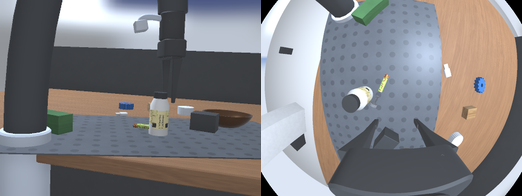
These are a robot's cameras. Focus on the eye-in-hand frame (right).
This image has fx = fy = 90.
### Tell me the distance between the camera and the plug at x=446, y=71.
(A) 0.207 m
(B) 0.383 m
(A) 0.207 m

### What is the distance between the camera and the surface at x=478, y=135?
(A) 0.152 m
(B) 0.270 m
(C) 0.480 m
(B) 0.270 m

### How much distance separates the camera from the surface at x=296, y=53?
(A) 0.884 m
(B) 0.573 m
(A) 0.884 m

### At what distance from the camera does the battery at x=383, y=83 appear?
(A) 0.463 m
(B) 0.215 m
(C) 0.315 m
(B) 0.215 m

### Any idea how far the bolt at x=374, y=103 is from the cap at x=456, y=139?
(A) 0.286 m
(B) 0.524 m
(A) 0.286 m

### Of the two, the bottle at x=357, y=99 and the box at x=386, y=139, which one is farther back?
(A) the box
(B) the bottle
(A) the box

### What is the direct line distance between the battery at x=383, y=83 and the box at x=386, y=139?
(A) 0.137 m
(B) 0.463 m
(C) 0.308 m
(D) 0.205 m
(A) 0.137 m

### How far from the camera would you say the surface at x=374, y=91 is?
(A) 0.128 m
(B) 0.072 m
(C) 0.410 m
(D) 0.229 m
(D) 0.229 m

